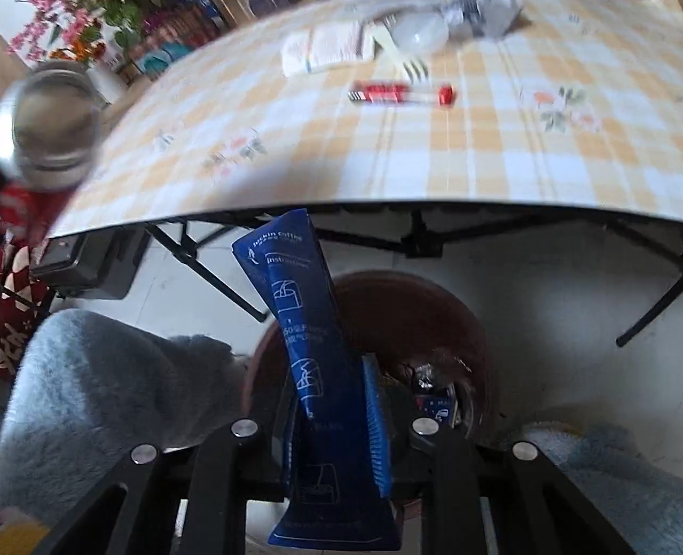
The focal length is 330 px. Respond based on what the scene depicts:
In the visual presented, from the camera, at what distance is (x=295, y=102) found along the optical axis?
0.936 ft

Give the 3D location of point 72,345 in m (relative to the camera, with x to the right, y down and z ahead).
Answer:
(-0.281, 0.070, 0.253)

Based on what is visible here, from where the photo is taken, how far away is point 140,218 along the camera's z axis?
28.7 cm

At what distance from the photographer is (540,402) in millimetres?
503

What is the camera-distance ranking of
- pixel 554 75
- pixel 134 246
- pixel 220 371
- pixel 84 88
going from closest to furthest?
pixel 84 88 → pixel 554 75 → pixel 220 371 → pixel 134 246

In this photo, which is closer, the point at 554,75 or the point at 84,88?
the point at 84,88

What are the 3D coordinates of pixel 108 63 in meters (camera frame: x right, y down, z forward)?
(-0.998, -0.940, 0.925)

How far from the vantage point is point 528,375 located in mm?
534

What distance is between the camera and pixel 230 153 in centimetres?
27.8

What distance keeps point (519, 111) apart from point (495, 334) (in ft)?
1.625

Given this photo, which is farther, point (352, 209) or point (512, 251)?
point (512, 251)

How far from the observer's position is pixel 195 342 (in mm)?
449

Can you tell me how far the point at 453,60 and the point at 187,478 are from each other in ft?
1.126

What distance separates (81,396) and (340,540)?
0.976ft

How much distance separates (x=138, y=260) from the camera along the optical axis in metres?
1.086

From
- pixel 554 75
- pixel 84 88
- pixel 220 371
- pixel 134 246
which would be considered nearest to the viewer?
pixel 84 88

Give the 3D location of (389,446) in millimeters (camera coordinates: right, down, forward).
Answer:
(12, 40, 71)

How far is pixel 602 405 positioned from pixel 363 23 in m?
0.727

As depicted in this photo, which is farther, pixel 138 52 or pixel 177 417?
pixel 138 52

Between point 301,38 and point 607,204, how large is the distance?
351mm

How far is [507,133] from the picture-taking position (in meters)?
0.187

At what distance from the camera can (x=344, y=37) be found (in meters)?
0.289

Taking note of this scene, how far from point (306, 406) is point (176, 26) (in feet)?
3.173
